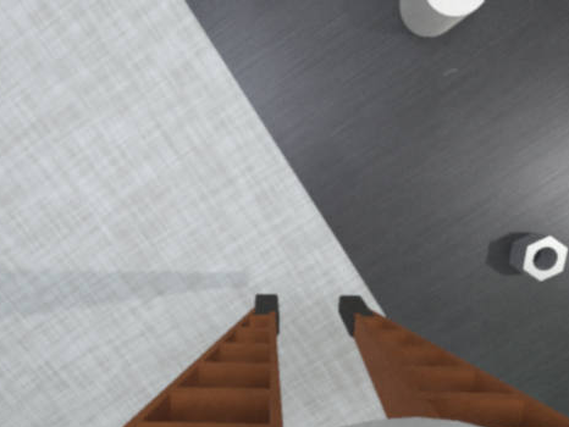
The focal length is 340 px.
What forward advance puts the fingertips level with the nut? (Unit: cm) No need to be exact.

approximately 3 centimeters

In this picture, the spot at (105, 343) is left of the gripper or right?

left

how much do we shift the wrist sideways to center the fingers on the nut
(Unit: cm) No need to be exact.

right 12 centimeters

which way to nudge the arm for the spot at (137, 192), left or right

left

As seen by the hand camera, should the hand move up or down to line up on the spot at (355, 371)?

down

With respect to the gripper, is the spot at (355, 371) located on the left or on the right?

right

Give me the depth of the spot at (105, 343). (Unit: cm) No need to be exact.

approximately 18 centimeters

